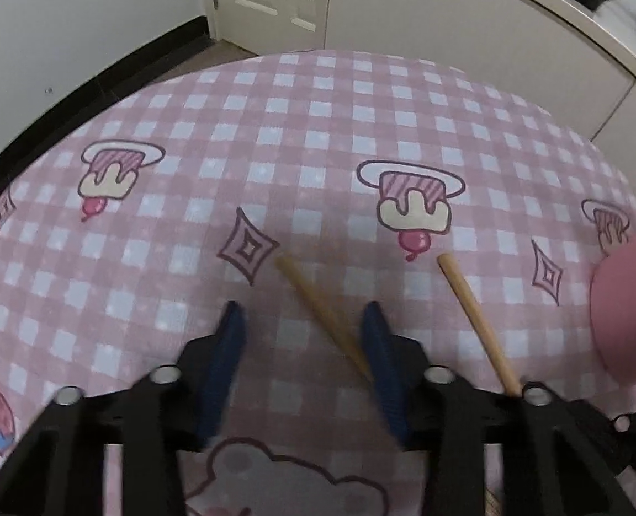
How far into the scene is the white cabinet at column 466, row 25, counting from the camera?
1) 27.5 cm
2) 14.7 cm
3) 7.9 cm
1
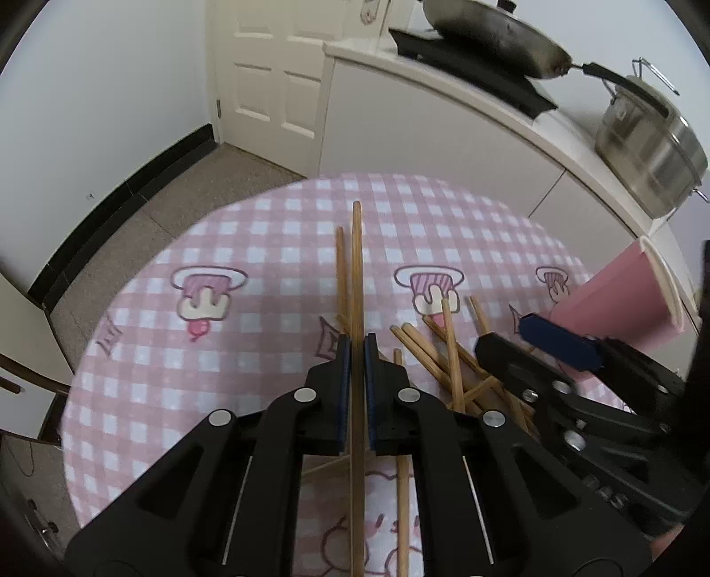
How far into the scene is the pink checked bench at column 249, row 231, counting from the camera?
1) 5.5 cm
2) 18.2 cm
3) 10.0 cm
2
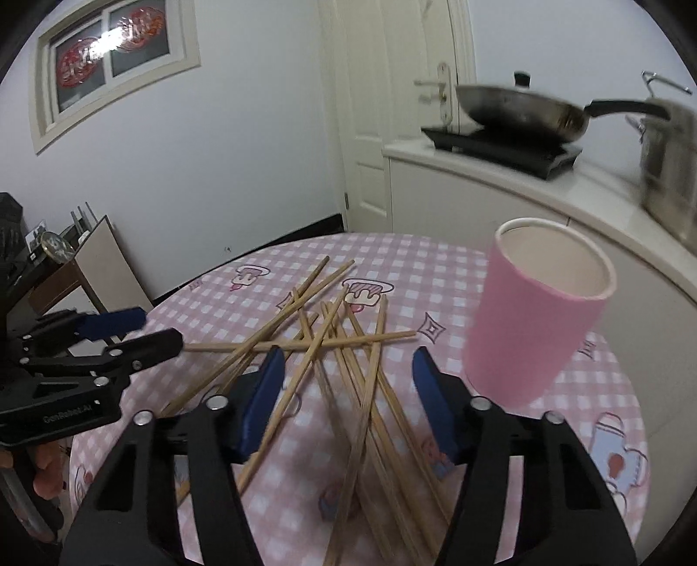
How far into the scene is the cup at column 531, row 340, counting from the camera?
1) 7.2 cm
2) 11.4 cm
2
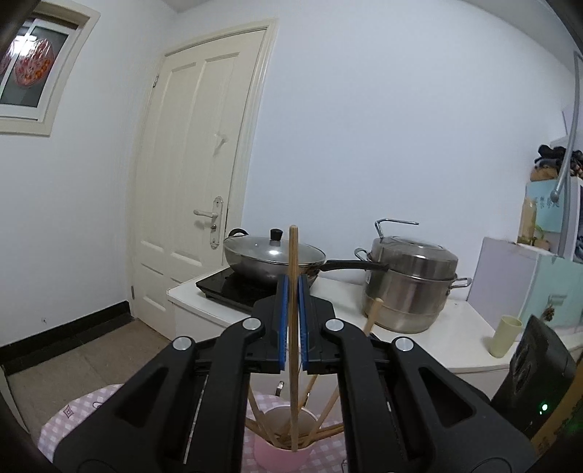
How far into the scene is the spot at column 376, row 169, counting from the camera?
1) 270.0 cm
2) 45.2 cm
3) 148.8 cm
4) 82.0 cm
4
